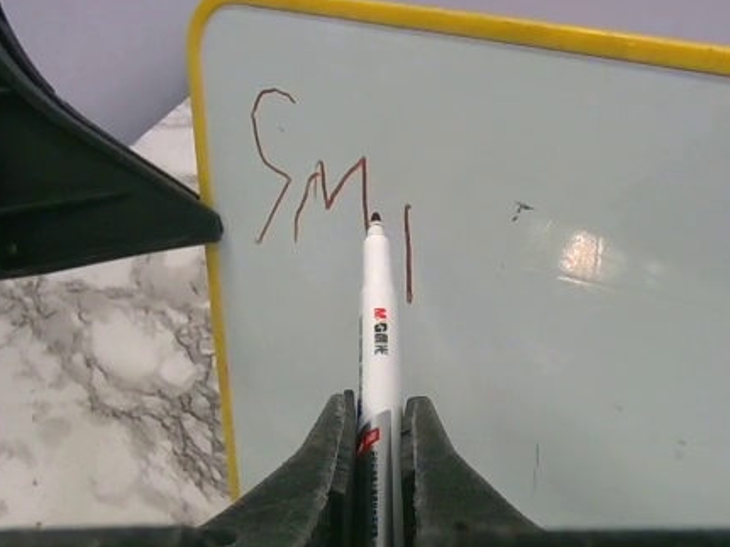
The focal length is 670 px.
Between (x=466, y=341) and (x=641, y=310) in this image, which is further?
(x=466, y=341)

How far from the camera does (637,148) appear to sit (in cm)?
16.6

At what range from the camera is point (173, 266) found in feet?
1.843

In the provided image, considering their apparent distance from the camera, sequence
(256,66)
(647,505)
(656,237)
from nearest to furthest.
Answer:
1. (656,237)
2. (647,505)
3. (256,66)

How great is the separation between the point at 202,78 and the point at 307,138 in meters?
0.051

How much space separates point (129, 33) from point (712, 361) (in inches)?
27.82

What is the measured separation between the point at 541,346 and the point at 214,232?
0.456 feet

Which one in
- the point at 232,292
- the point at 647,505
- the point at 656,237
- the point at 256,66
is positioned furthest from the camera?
the point at 232,292

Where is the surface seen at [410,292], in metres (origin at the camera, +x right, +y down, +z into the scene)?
(0.016, 0.007, 0.226)

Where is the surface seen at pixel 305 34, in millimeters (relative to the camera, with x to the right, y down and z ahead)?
(-18, -75, 219)

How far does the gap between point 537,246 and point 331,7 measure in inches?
3.78

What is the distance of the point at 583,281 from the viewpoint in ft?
0.609

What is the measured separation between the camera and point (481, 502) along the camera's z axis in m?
0.085

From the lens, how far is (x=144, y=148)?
693 mm

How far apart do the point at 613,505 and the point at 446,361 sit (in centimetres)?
7.2

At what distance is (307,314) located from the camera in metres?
0.262

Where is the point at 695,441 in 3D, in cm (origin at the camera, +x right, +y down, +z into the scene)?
(9.4, 4.8, 17.9)

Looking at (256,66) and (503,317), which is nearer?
(503,317)

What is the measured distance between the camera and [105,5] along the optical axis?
69.8 cm

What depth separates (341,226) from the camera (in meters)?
0.236

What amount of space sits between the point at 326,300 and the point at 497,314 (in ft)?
0.237

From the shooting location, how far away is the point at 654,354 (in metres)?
0.179

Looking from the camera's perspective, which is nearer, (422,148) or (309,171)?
(422,148)
